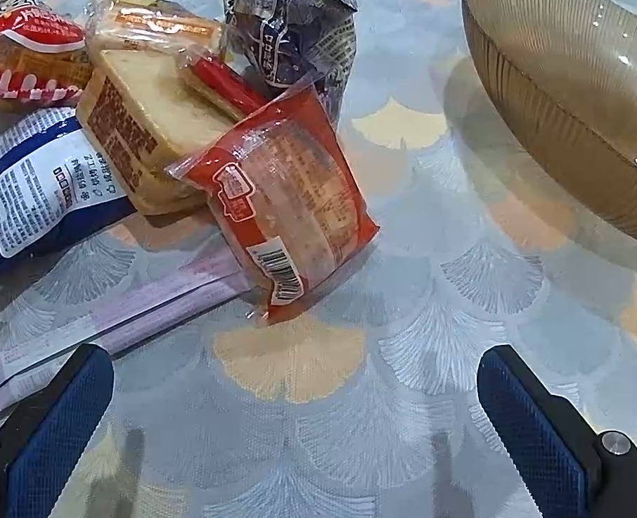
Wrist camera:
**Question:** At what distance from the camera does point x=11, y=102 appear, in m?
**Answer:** approximately 0.165 m

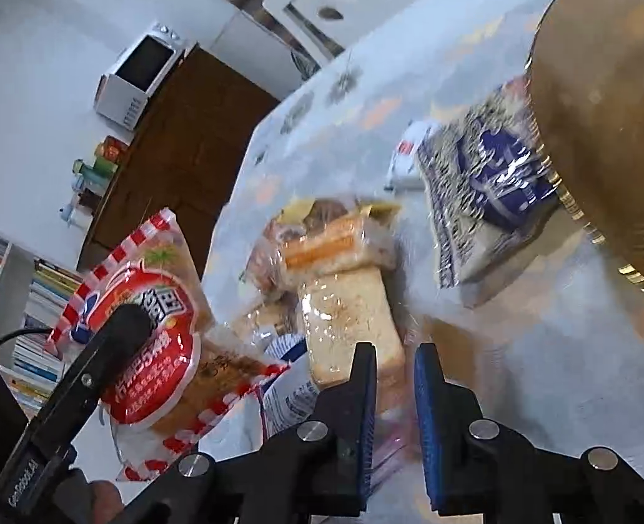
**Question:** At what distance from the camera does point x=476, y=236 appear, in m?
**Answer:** approximately 0.185 m

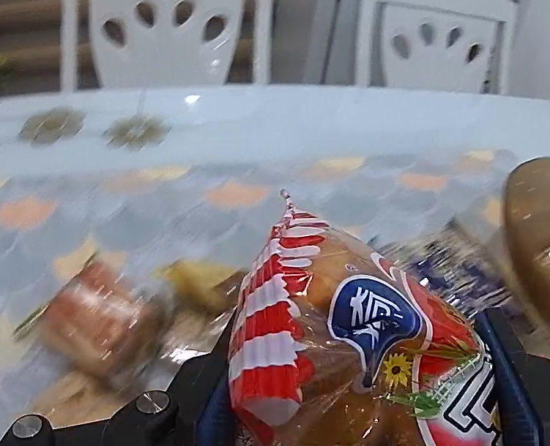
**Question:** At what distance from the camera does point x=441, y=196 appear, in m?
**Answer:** approximately 0.424 m

